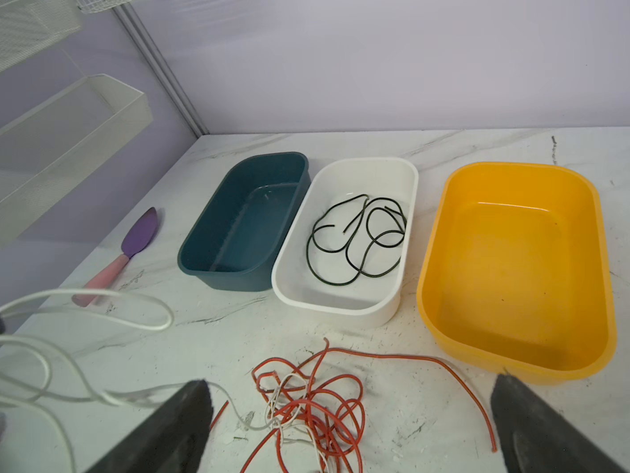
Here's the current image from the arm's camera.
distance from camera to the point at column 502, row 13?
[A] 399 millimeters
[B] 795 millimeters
[A]
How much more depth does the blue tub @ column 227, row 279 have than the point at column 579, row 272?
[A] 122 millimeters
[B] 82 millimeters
[A]
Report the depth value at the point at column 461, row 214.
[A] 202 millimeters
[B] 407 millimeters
[B]
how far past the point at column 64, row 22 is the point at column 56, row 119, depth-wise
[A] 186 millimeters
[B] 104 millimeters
[B]
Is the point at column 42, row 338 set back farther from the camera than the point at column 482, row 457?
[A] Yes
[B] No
[A]
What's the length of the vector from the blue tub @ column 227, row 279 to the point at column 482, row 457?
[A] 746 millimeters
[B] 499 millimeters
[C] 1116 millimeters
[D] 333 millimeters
[D]
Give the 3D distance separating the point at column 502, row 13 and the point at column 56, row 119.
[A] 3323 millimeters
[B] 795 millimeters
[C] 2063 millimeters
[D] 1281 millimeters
[B]
